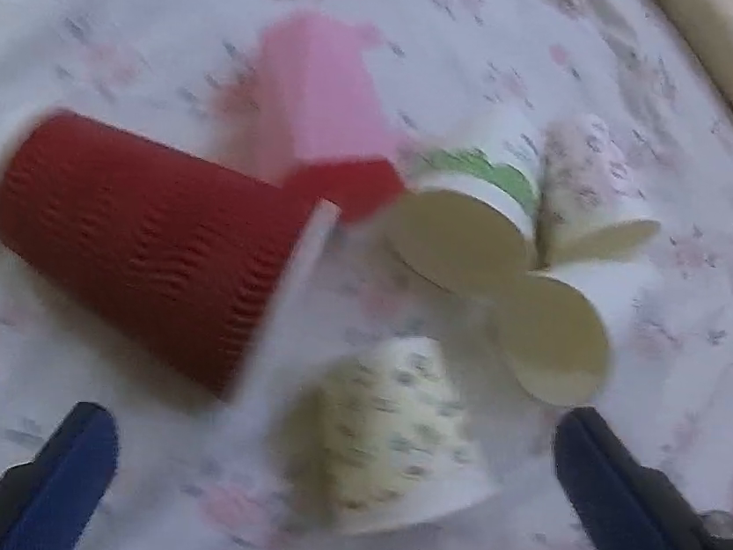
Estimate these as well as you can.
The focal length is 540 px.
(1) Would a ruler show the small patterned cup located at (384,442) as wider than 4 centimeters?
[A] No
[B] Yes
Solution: B
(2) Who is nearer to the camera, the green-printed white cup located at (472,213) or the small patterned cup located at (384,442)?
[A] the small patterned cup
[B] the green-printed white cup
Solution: A
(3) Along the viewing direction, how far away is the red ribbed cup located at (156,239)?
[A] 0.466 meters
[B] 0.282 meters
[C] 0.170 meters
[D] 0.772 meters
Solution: C
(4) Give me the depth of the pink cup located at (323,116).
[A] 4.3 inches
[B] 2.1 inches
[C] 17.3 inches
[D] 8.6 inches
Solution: D
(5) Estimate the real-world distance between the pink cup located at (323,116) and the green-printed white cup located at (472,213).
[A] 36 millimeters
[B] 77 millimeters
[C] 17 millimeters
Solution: B
